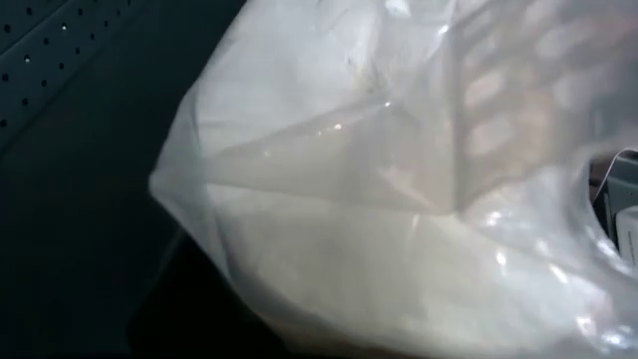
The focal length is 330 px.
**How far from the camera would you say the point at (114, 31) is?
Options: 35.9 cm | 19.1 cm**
35.9 cm

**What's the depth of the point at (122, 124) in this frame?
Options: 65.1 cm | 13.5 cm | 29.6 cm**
29.6 cm

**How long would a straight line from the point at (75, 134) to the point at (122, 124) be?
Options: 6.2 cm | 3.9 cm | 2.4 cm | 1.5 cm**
3.9 cm

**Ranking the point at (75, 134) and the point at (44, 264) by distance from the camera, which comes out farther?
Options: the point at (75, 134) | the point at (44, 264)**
the point at (75, 134)

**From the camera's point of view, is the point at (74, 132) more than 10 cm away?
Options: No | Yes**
Yes

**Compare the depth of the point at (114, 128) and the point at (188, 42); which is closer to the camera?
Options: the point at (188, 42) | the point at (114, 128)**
the point at (114, 128)

